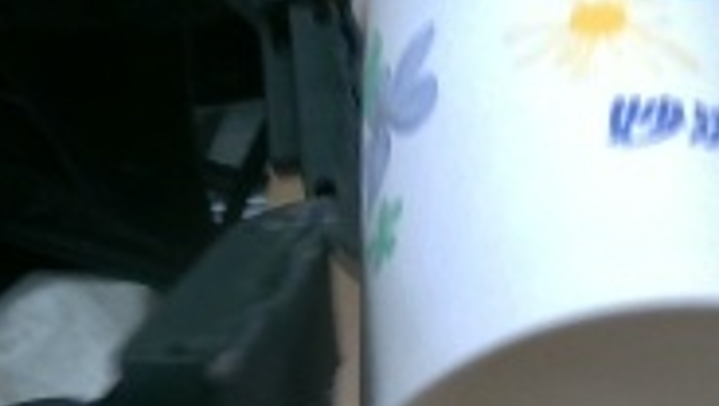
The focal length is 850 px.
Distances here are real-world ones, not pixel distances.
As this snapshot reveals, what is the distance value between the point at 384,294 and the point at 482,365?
0.68 inches

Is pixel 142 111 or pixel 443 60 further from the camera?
pixel 142 111

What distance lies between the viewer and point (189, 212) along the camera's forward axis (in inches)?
16.84

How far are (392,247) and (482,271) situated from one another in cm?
1.5

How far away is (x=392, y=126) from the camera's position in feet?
0.323

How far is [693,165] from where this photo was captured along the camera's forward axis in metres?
0.076

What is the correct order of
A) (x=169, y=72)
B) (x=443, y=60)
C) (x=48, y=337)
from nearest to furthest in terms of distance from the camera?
(x=443, y=60) → (x=48, y=337) → (x=169, y=72)

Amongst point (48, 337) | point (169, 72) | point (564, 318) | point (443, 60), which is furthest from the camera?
point (169, 72)

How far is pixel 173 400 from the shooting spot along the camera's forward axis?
0.230ft

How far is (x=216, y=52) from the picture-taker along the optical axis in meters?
0.438

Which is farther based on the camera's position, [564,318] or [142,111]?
[142,111]

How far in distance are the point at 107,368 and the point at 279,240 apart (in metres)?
0.245

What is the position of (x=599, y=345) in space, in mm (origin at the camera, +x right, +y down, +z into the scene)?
(21, 12, 71)

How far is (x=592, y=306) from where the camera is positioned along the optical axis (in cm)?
6.9

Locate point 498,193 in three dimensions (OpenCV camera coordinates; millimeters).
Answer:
(13, -1, 81)

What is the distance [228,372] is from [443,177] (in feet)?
0.098

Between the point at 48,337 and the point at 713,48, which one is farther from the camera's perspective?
the point at 48,337

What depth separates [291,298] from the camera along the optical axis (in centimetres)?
7.9

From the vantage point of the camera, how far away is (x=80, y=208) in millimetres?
363

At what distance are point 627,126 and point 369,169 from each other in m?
0.030

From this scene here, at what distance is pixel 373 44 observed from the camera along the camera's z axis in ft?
0.372

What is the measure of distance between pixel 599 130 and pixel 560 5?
19mm

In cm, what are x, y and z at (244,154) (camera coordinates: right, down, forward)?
(-5.3, -2.4, 43.1)
